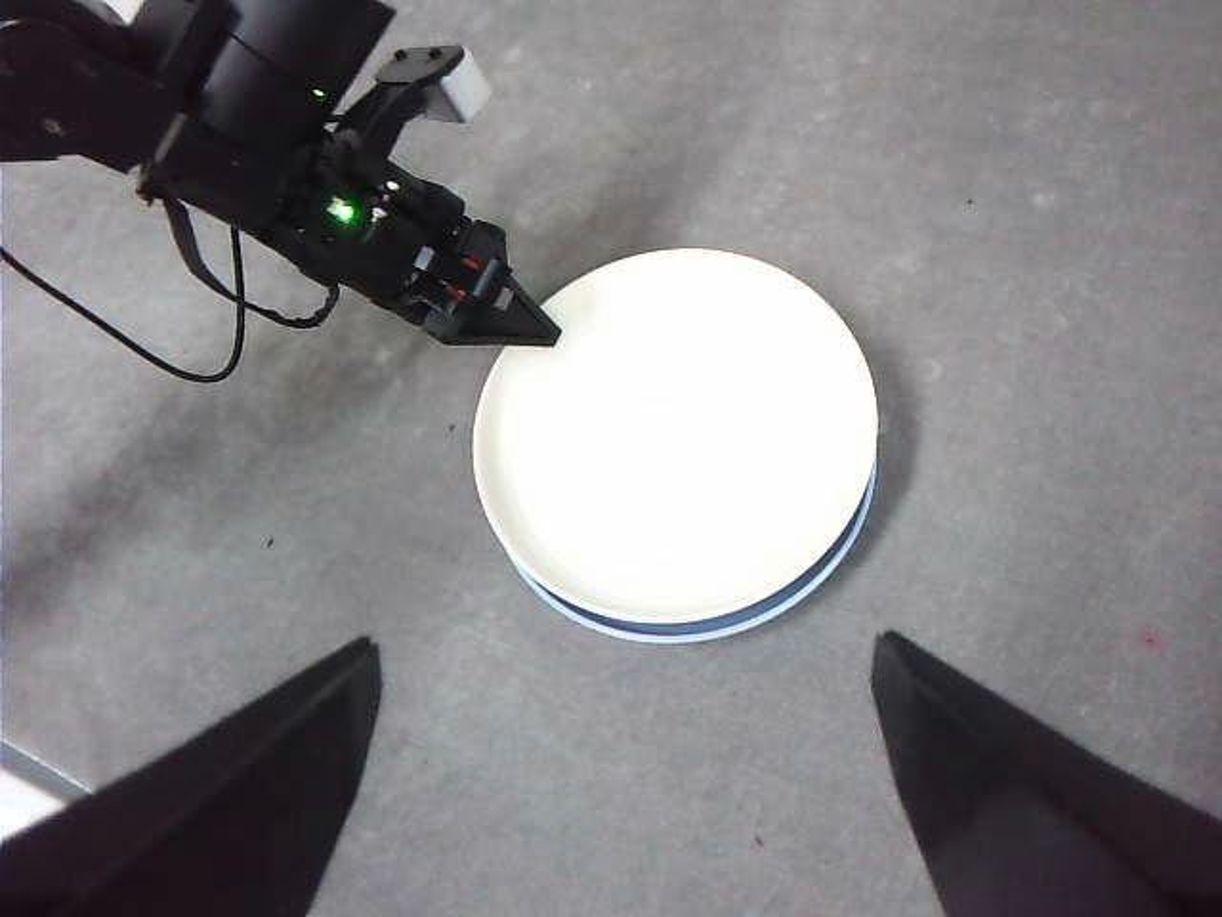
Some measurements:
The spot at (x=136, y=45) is 24cm above the table.
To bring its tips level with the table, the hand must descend 29cm.
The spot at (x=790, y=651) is 0cm above the table.
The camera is 41cm above the table.
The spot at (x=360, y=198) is 16cm above the table.
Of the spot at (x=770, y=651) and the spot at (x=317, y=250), the spot at (x=317, y=250) is higher.
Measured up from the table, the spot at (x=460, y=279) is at 11cm.
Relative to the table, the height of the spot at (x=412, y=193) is 15cm.
